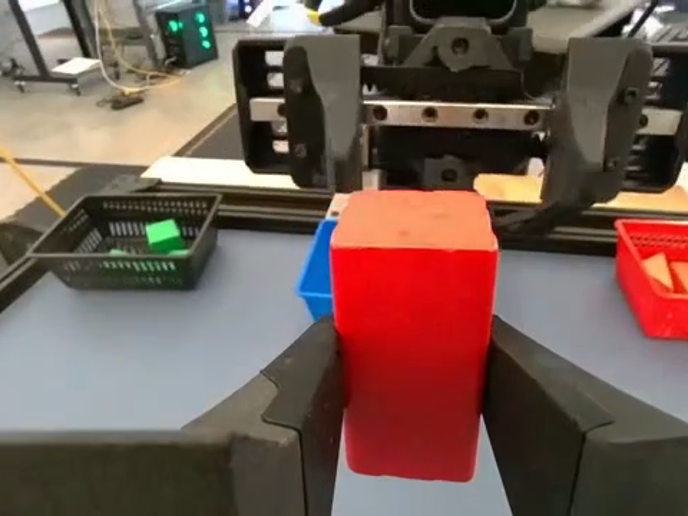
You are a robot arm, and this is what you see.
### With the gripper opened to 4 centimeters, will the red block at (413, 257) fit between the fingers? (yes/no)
yes

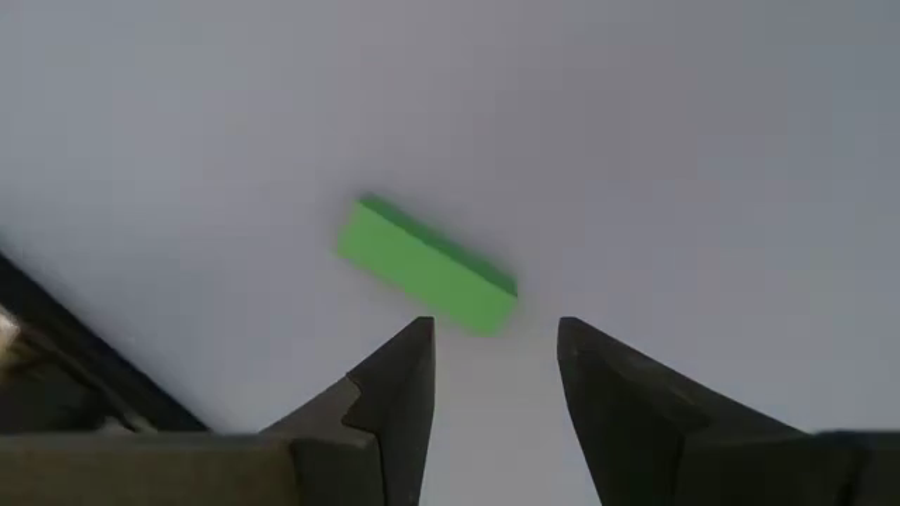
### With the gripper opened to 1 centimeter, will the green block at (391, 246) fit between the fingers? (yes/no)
no

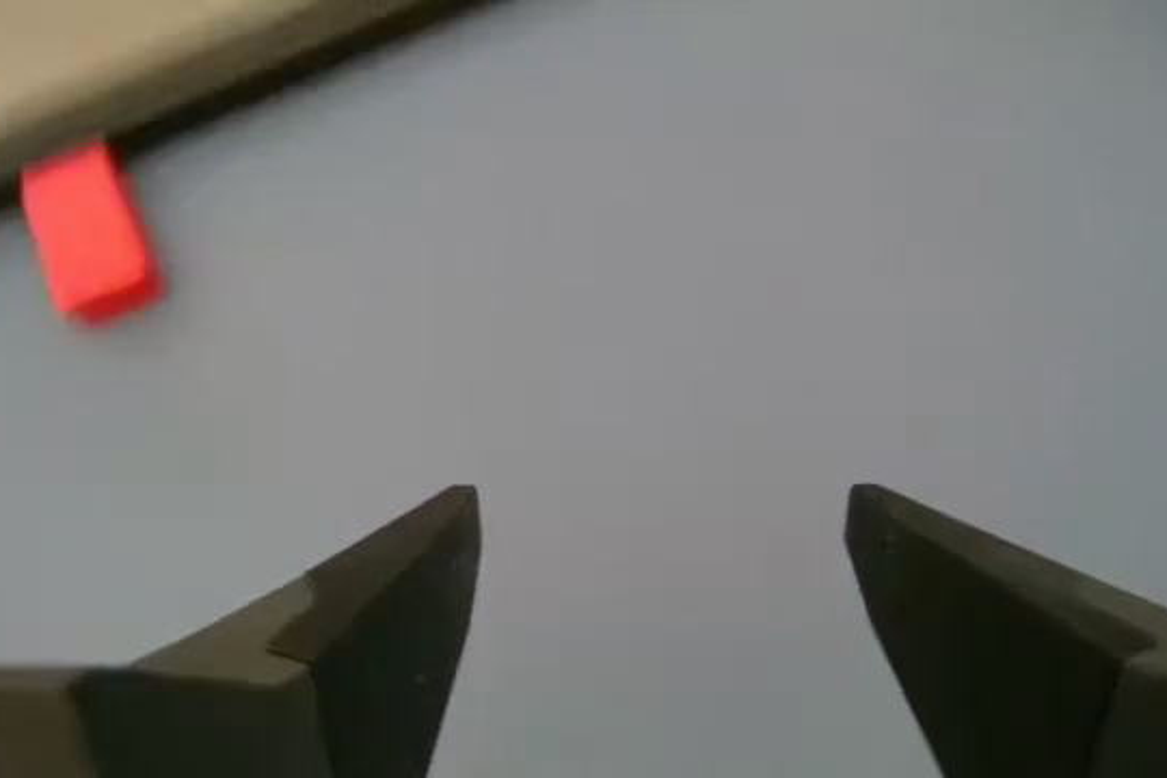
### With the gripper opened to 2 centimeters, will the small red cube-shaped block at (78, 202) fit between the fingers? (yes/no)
no

